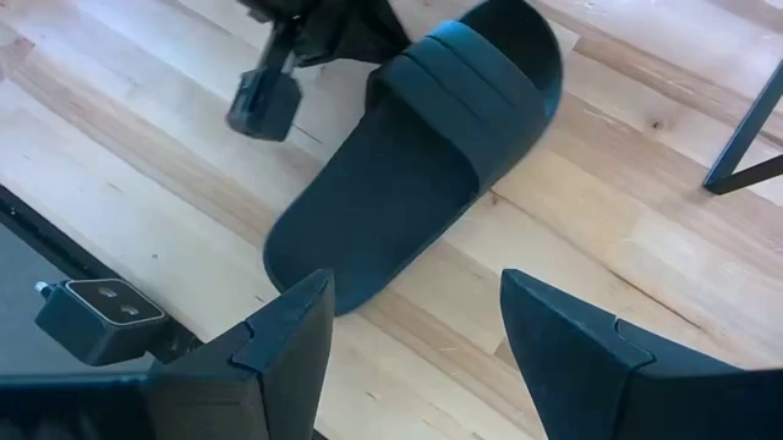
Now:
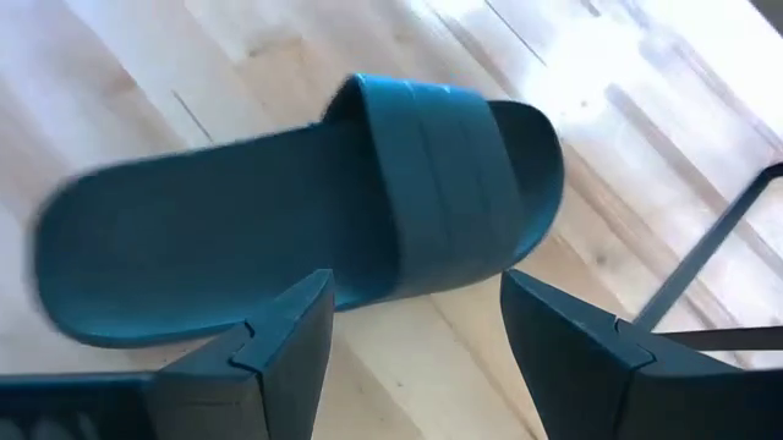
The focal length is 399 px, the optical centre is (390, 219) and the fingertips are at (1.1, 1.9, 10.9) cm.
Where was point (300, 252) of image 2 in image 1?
[407, 198]
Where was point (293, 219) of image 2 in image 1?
[396, 179]
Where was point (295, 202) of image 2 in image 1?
[393, 167]
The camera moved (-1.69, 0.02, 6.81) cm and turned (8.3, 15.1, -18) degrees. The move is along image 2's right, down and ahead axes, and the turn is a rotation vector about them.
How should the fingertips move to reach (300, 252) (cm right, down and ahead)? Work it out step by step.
In image 1: (407, 198)
Lens distortion: small
Without the rotation = (407, 198) rotated by (-8.3, -15.1, 18) degrees = (298, 245)
Parallax in y = 245 - 252 = -7 px, too small to triangulate
Depth by eye: about 16.3 cm
Right of the camera = (x - centre x) * depth / focal length = (300 - 390) * 16.3 / 399 = -3.7 cm
Down from the camera = (y - centre y) * depth / focal length = (252 - 219) * 16.3 / 399 = 1.3 cm
From the fingertips = (right, down, depth) - fingertips = (-3.7, 1.3, 16.3) - (1.1, 1.9, 10.9) = (-4.8, -0.6, 5.4) cm
Between the fingers? no
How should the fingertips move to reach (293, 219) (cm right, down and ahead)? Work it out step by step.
In image 1: (396, 179)
Lens distortion: small
Without the rotation = (396, 179) rotated by (-8.3, -15.1, 18) degrees = (294, 223)
Parallax in y = 223 - 219 = 4 px, too small to triangulate
Depth by eye: about 16.6 cm
Right of the camera = (x - centre x) * depth / focal length = (293 - 390) * 16.6 / 399 = -4.0 cm
Down from the camera = (y - centre y) * depth / focal length = (219 - 219) * 16.6 / 399 = 0.0 cm
From the fingertips = (right, down, depth) - fingertips = (-4.0, 0.0, 16.6) - (1.1, 1.9, 10.9) = (-5.1, -1.9, 5.7) cm
Between the fingers? no
